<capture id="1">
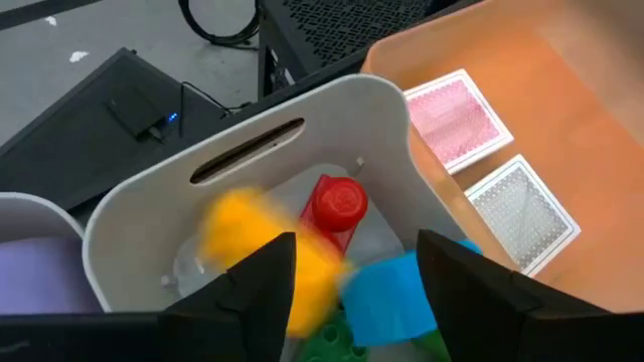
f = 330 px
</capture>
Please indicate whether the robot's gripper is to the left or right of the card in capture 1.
left
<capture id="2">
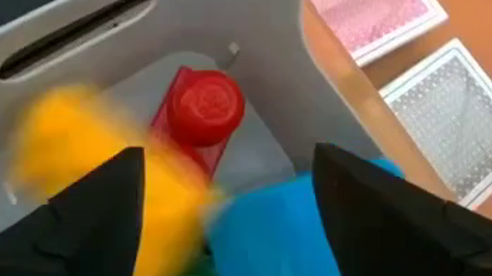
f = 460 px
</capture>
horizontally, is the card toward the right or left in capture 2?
right
